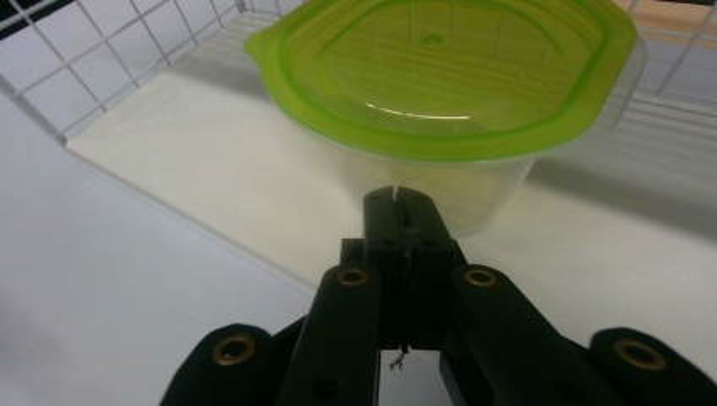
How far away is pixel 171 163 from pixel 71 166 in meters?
0.079

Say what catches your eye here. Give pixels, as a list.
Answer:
- clear plastic container (423,181)
- green lid (443,71)

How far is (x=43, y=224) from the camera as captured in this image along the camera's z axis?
0.610 feet

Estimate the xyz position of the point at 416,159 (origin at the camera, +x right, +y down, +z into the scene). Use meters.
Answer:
(0.015, -0.011, 0.091)

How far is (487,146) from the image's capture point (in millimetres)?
90

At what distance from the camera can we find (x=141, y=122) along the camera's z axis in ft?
0.666

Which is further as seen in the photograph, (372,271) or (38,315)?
(38,315)

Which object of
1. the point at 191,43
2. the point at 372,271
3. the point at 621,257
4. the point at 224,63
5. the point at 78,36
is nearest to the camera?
the point at 372,271

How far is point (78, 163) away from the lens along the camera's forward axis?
21.1 cm

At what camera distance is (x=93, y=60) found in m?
0.279

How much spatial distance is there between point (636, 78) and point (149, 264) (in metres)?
0.246

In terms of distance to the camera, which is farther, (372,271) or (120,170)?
(120,170)

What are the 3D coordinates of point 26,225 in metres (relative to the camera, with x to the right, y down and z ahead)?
(-0.169, 0.011, 0.186)

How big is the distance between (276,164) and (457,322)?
12.3cm

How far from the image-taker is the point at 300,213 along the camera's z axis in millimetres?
153

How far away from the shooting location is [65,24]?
1.065ft

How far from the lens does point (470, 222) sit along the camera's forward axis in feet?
0.461

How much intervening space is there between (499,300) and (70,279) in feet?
0.601
